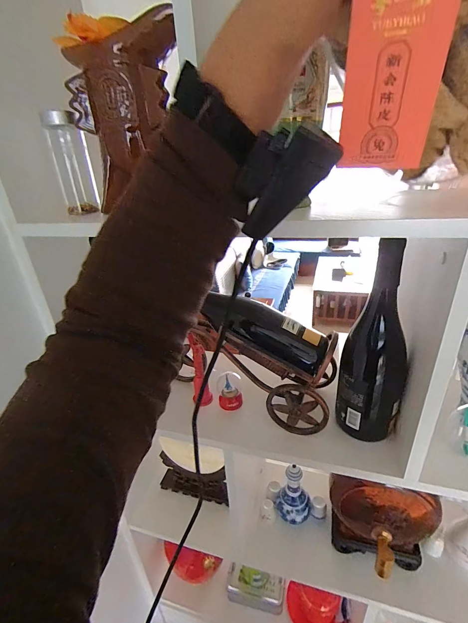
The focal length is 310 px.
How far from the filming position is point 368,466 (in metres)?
0.453

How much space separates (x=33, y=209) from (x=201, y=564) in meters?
0.876

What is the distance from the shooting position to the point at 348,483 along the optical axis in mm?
544

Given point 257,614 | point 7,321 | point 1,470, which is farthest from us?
point 257,614

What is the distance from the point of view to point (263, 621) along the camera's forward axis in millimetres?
756

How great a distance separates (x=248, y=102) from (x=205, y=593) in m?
1.041

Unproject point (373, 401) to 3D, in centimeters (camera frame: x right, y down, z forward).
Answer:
(19.5, 12.6, 42.8)

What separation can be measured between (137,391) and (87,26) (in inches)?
14.96

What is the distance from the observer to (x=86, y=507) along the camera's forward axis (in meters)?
0.178

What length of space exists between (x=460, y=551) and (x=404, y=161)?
2.330ft

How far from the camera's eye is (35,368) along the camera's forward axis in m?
0.185

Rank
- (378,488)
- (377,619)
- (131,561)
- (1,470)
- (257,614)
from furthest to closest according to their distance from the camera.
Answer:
(257,614) → (377,619) → (131,561) → (378,488) → (1,470)

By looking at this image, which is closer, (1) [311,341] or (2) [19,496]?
(2) [19,496]

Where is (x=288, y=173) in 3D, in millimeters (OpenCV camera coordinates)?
(31, -80, 177)

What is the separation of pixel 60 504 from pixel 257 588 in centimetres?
87.4

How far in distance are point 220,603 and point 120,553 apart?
383mm

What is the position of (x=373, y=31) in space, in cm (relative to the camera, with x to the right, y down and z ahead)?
(7.4, -14.9, 16.3)

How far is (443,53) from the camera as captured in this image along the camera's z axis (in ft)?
0.519

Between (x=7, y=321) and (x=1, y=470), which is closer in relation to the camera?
(x=1, y=470)

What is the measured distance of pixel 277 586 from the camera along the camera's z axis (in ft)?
2.531

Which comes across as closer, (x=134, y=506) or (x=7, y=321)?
(x=7, y=321)

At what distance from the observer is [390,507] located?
0.526m

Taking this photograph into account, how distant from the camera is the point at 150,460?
0.724 m
